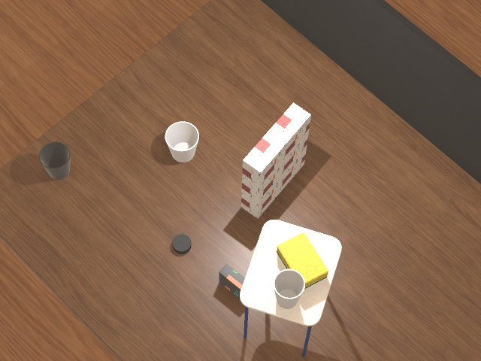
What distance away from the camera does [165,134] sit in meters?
2.843

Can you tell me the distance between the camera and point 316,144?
2936 millimetres

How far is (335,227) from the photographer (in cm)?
283.1

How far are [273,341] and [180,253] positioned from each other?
325mm

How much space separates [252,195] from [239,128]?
0.277 meters

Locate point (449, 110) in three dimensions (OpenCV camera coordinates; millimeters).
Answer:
(523, -176, 2761)

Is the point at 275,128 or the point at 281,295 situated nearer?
the point at 281,295

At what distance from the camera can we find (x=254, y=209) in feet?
9.199

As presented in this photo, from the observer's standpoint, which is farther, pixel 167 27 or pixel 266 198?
pixel 167 27

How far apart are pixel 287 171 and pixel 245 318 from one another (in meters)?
0.431

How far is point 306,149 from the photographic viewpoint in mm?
2832

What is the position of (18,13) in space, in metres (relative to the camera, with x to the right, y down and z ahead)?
(-0.851, -0.641, 4.238)

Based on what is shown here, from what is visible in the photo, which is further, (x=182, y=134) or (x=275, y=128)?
(x=182, y=134)

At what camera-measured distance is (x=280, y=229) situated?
8.259 feet

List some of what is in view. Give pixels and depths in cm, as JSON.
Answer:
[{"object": "box", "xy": [231, 280], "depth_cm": 269.0}, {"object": "cap", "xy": [181, 244], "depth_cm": 278.5}]

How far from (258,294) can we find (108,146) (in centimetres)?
70.5

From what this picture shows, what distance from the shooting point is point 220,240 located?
281.1 centimetres

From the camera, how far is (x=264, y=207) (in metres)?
2.828
